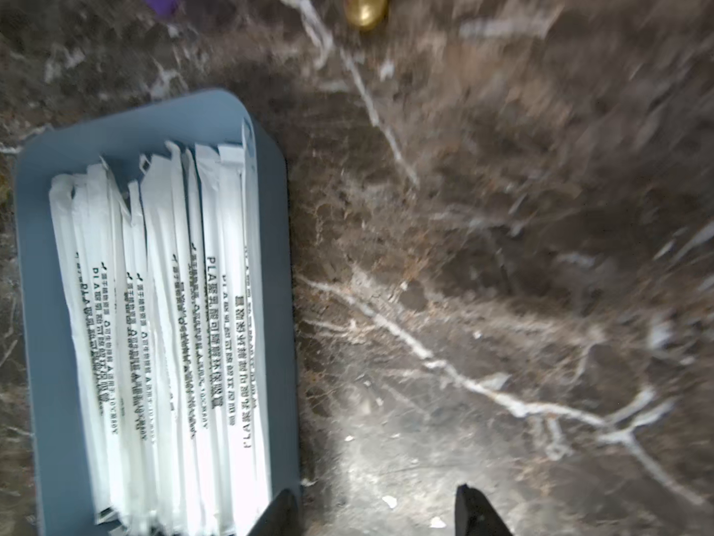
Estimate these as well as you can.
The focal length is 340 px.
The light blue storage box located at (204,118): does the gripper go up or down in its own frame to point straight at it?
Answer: up
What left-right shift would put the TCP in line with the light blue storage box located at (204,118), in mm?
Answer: left 98 mm
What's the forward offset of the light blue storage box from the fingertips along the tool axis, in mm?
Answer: 152 mm
